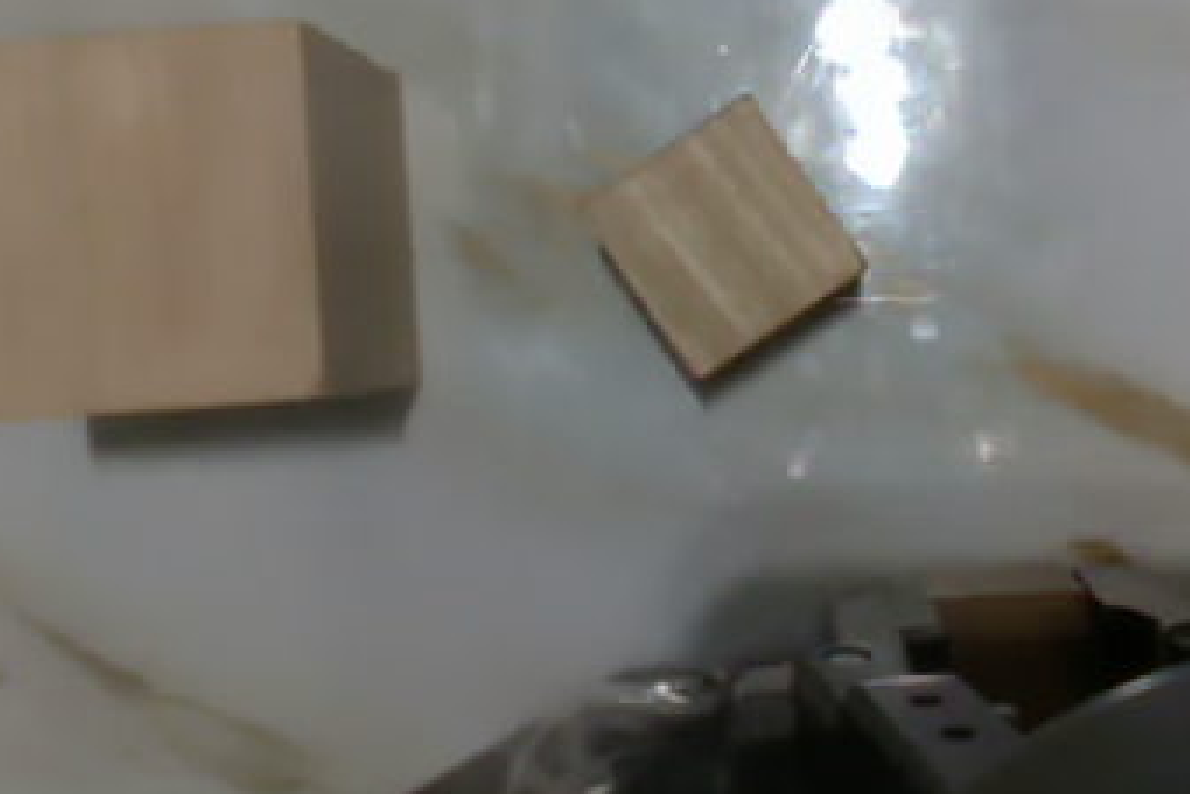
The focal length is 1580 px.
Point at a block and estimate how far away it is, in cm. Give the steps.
Pixel: (180, 250)
Opposite edges: (163, 33), (185, 407)
Size in the image = √((185 - 163)² + (407 - 33)²) = 375 px
Physical size ≈ 4.8 cm
Depth = focal length · physical size / size in the image = 1580 · 4.8 / 375 = 20.2 cm
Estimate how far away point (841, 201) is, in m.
0.247
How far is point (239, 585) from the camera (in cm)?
24.6
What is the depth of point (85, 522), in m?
0.248
